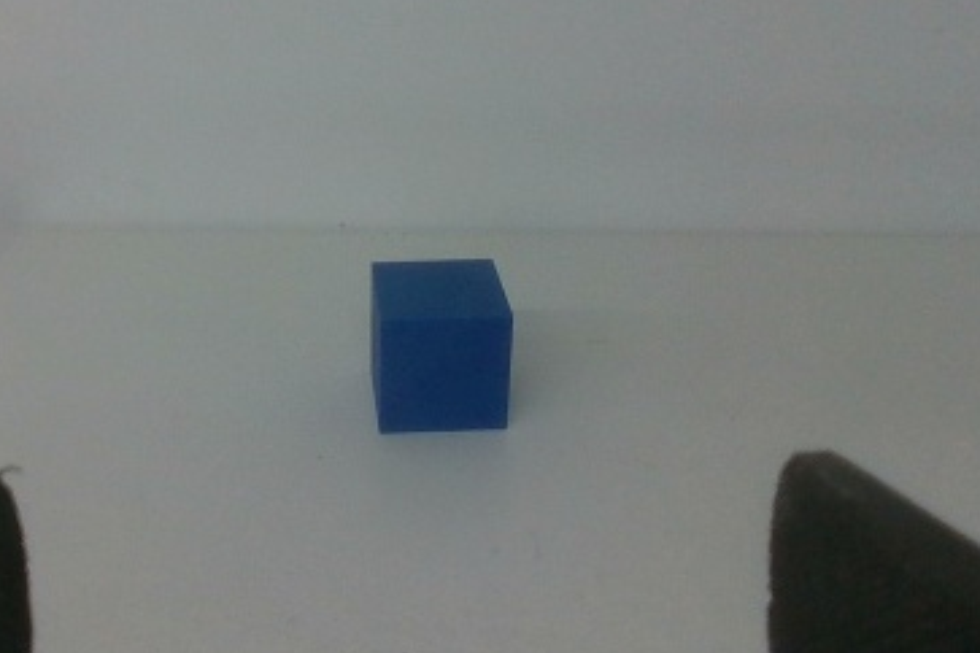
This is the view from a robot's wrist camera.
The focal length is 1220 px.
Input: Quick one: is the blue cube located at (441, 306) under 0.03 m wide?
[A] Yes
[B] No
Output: [B] No
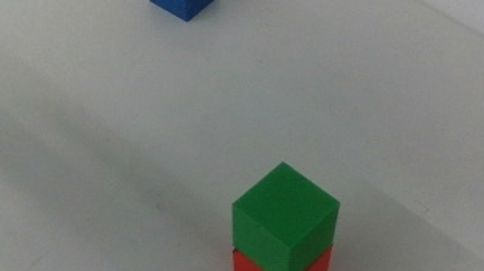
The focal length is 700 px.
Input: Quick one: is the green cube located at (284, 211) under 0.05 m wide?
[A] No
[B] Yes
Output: [A] No
